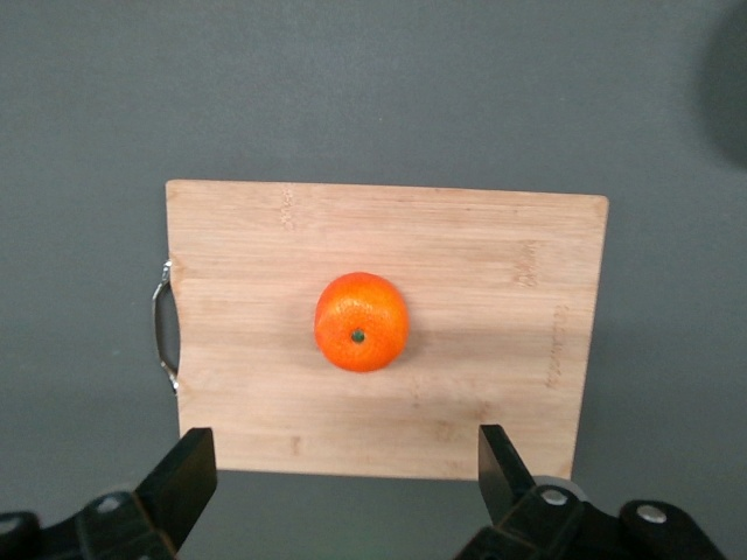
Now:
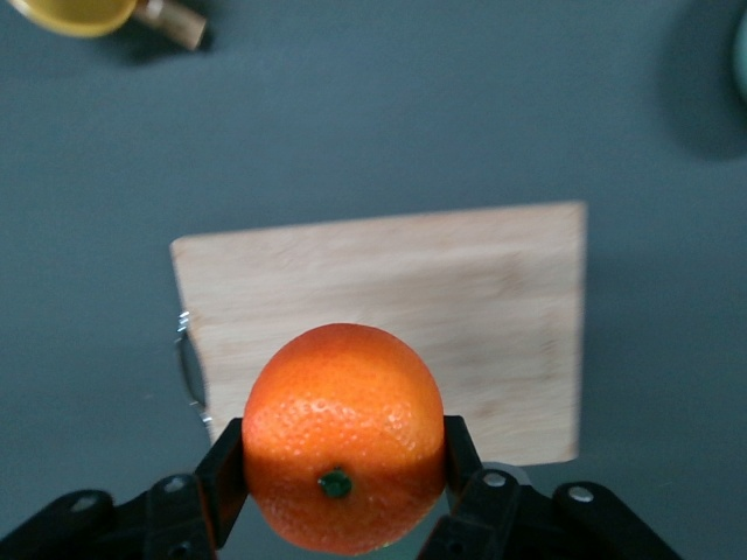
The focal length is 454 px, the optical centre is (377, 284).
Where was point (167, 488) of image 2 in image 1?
on the gripper
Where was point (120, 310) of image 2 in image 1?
[99, 252]
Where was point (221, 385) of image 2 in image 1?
[195, 347]
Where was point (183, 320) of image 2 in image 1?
[168, 269]
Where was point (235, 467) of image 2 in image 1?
on the gripper
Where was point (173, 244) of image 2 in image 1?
[167, 184]
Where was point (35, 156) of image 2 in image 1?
[34, 72]
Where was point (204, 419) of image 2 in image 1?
[174, 384]
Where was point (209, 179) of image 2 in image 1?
[217, 121]
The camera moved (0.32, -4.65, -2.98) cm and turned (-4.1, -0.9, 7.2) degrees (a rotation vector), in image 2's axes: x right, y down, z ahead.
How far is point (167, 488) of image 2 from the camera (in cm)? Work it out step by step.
Match in image 1: it moves with the camera, so can't triangulate
Estimated depth: about 11.0 cm
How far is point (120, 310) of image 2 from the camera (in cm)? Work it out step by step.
Match in image 1: (99, 252)
Lens distortion: small
With the camera's turn undone = (99, 252) rotated by (4.1, 0.9, -7.2) degrees = (104, 254)
Parallax in y = 254 - 310 = -56 px
Pixels from centre = 254 - 284 = -30 px
Depth = (focal length * move down - pixels from centre * move ahead) / parallax = (454 * (-4.65) - (-30) * (-2.98)) / (-56) = (-2111.1 - 89.4) / (-56) = -2200.5 / (-56) = 39.3 cm
